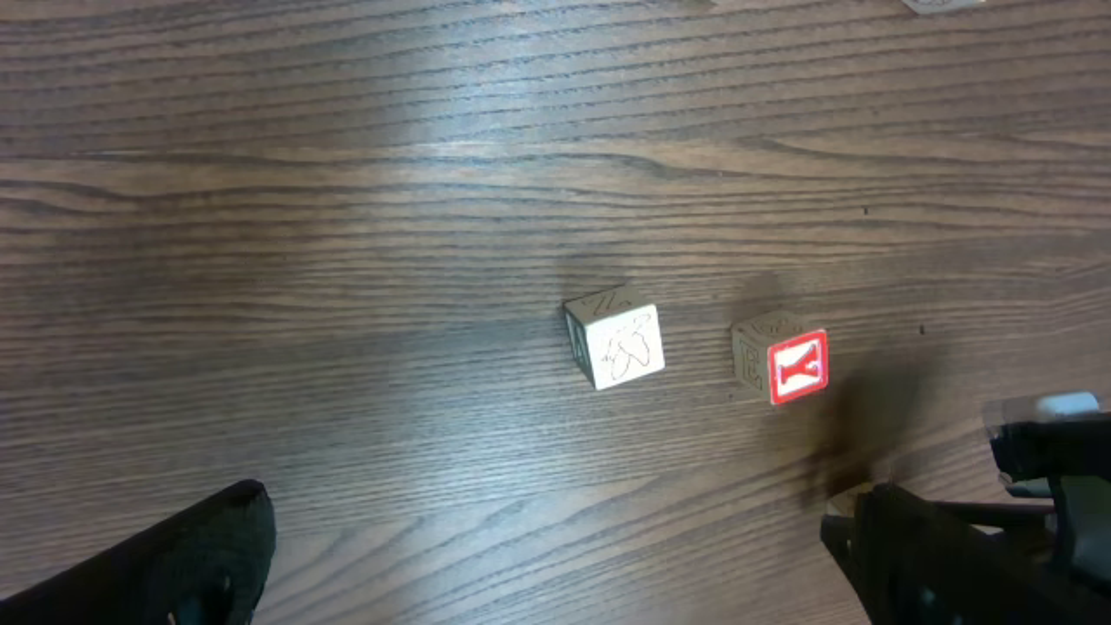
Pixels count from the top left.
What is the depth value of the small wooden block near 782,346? approximately 244 millimetres
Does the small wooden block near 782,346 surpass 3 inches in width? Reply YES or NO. NO
